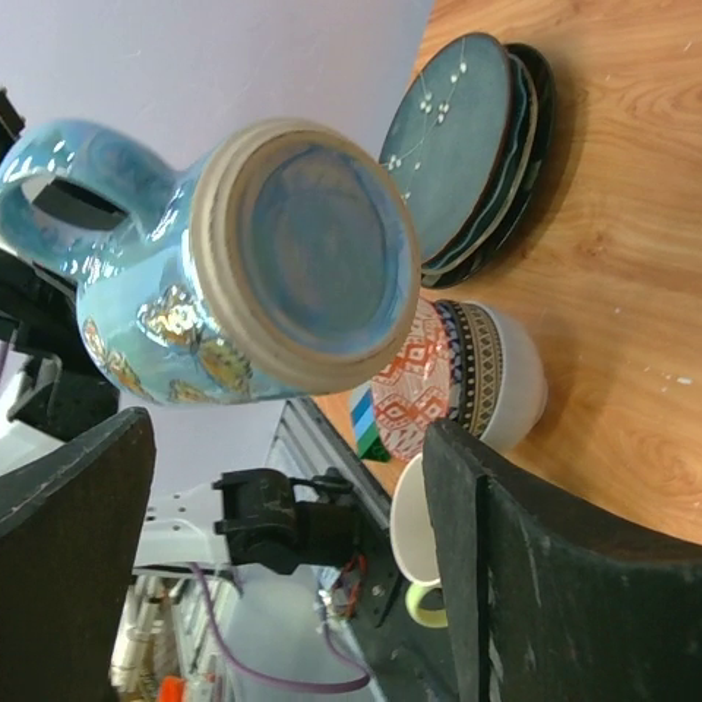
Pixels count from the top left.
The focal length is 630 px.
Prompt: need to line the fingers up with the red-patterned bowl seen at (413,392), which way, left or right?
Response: Hmm, right.

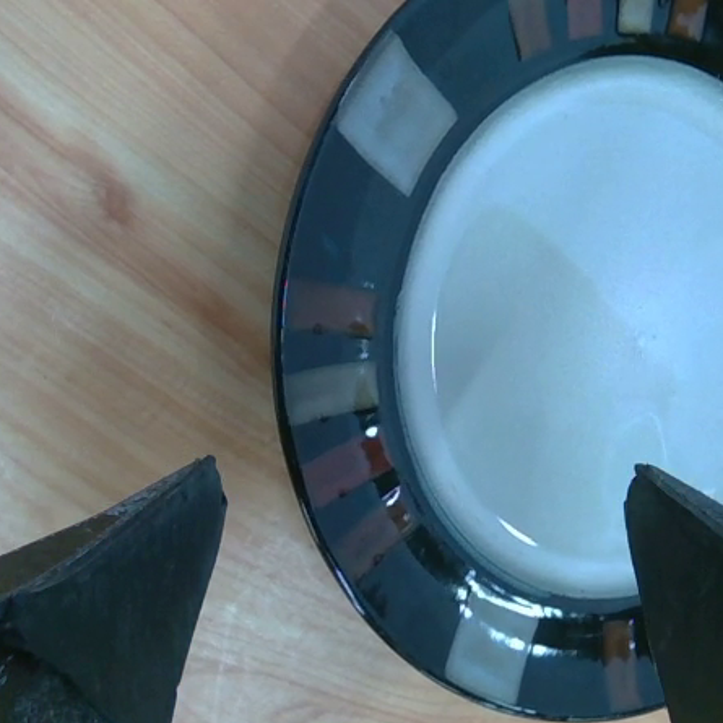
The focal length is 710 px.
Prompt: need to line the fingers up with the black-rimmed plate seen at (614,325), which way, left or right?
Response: Hmm, right.

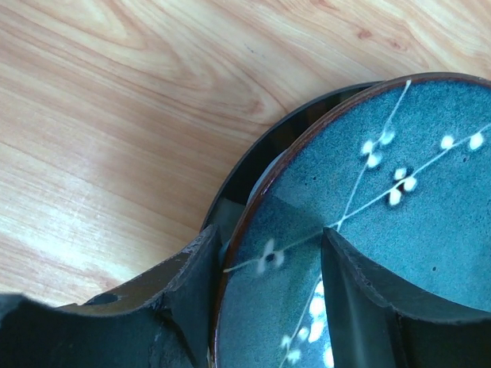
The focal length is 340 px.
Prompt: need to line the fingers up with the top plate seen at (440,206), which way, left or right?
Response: Hmm, right.

